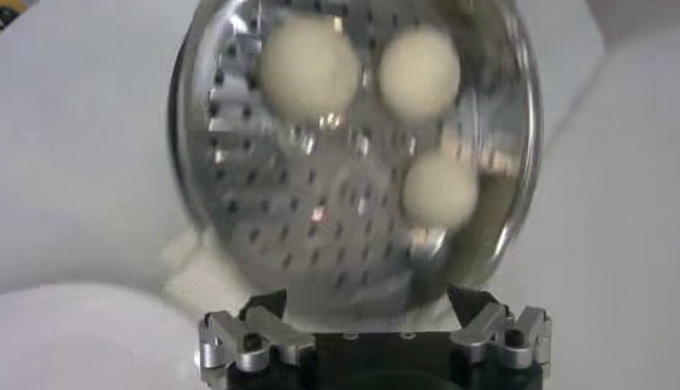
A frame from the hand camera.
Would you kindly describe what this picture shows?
A two-fingered gripper is positioned near a shiny, perforated round metal pan holding three round white items that look like buns, on a pale surface.
Which sits closer to the camera, the spot at pixel [552, 303] or the point at pixel [326, 229], in this frame?
the point at pixel [326, 229]
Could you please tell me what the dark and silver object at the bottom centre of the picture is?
A two-fingered gripper
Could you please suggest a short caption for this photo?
White buns in a metal steamer
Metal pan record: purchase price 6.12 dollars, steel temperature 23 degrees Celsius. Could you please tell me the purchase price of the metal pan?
6.12 dollars
